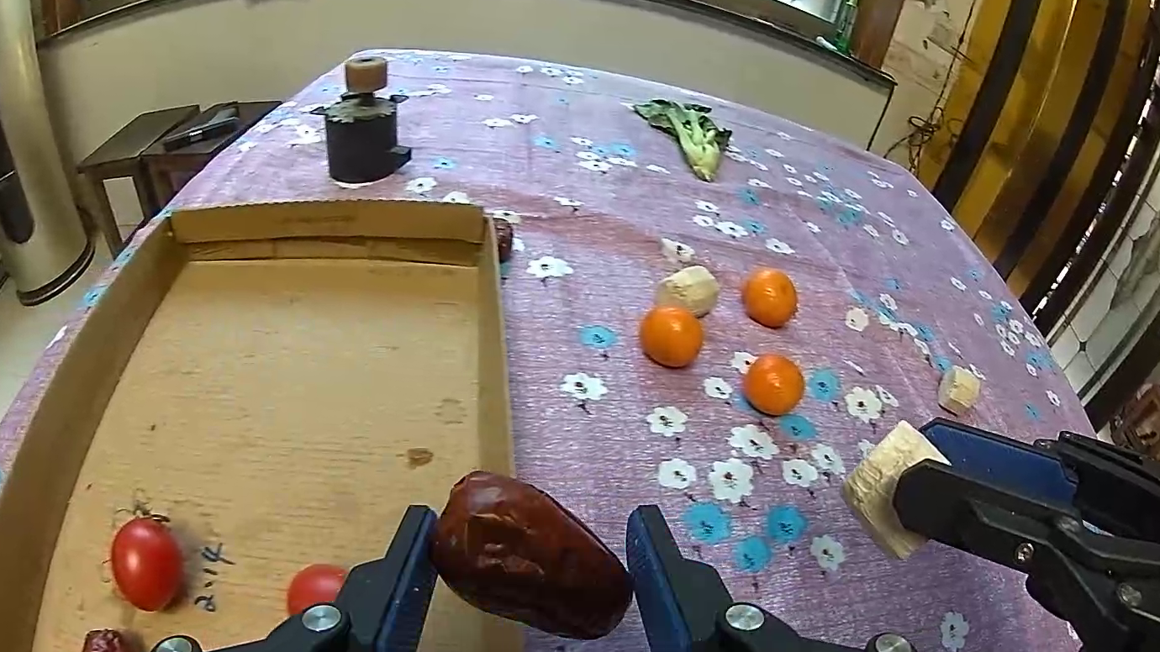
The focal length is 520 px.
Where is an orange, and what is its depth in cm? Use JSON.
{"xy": [672, 333], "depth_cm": 25.3}
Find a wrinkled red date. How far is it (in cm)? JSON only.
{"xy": [508, 549], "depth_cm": 10.1}
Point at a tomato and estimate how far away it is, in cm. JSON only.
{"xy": [144, 556], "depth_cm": 13.4}
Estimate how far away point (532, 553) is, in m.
0.10
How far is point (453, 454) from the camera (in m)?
0.22
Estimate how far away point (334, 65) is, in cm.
114.6
